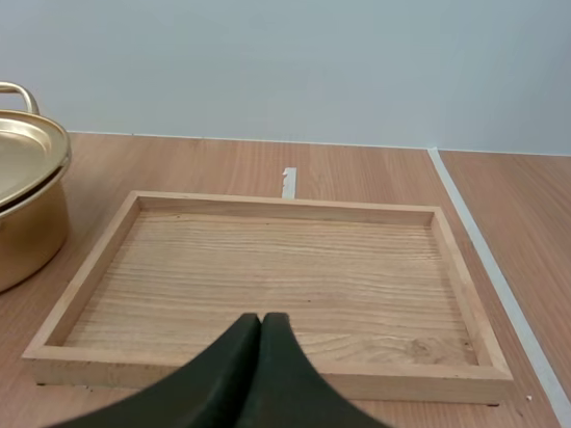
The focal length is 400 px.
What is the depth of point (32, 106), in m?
0.332
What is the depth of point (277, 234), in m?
0.323
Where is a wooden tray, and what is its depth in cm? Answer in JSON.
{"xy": [372, 284], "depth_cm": 28.5}
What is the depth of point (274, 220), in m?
0.336
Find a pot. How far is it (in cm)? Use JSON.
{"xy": [21, 146], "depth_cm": 29.1}
